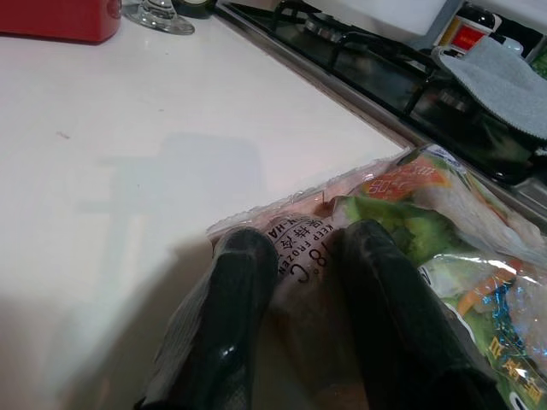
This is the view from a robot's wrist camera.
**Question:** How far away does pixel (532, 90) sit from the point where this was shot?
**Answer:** That's 32.4 cm.

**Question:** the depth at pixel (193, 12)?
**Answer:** 34.9 cm or so.

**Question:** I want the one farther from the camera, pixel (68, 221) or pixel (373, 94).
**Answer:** Pixel (373, 94) is more distant.

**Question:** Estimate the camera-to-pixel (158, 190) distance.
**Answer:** The depth is 14.6 cm.

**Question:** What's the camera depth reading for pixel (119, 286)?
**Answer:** Around 10.7 cm.

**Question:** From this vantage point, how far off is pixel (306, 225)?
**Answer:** About 10.8 cm from the camera.

